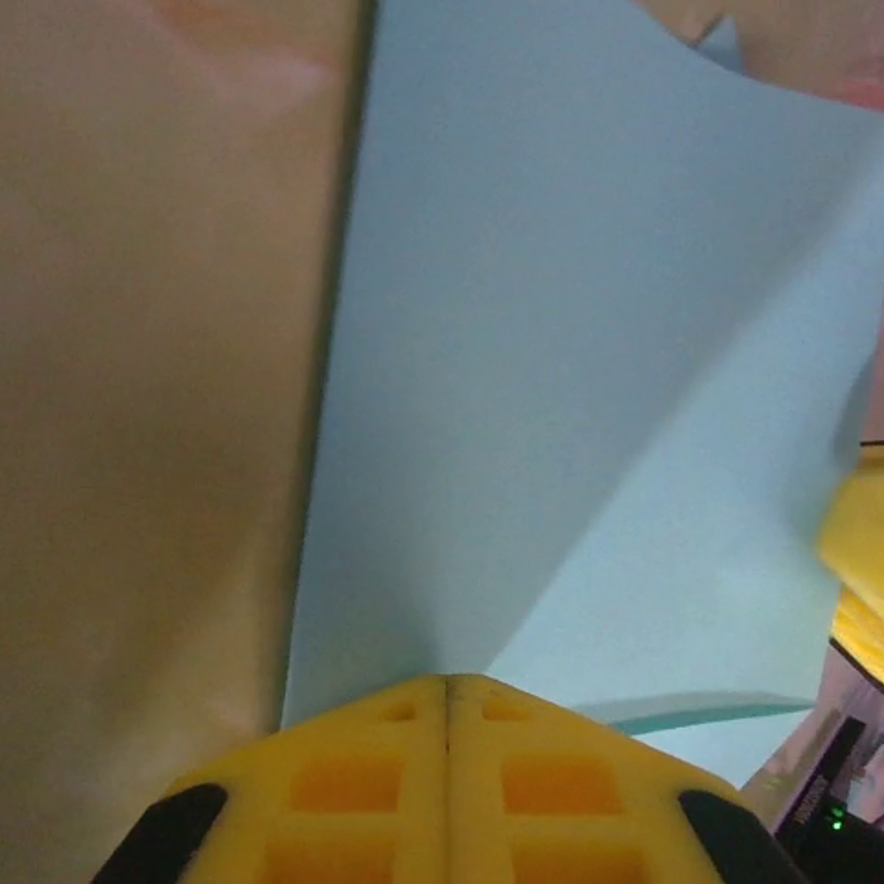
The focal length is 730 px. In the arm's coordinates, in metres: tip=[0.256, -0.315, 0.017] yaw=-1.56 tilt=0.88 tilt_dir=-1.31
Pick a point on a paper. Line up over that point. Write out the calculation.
Paper: pixel (617, 244)
Spot straight below the gripper: (446, 666)
Gap right in the image ≈ 0.032 m
Gap up in the image ≈ 0.053 m
Image right, in the arm's axes = (cos(yaw), sin(yaw)) = (cos(-1.56), sin(-1.56)) = (0.011, -1.000)
Image up, in the arm's axes = (-sin(yaw), cos(yaw)) = (1.000, 0.011)
Move = gap right × image right + gap up × image up = 0.032 × (0.011, -1.000) + 0.053 × (1.000, 0.011) = (0.053, -0.031) m
New position = tip + move = (0.256, -0.315) + (0.053, -0.031) = (0.309, -0.346) m
Distance to move = √(0.053² + (-0.031)²) = 0.061 m
Lined up before the move (within 0.02 m)? 0.061 ≥ 0.02, so no
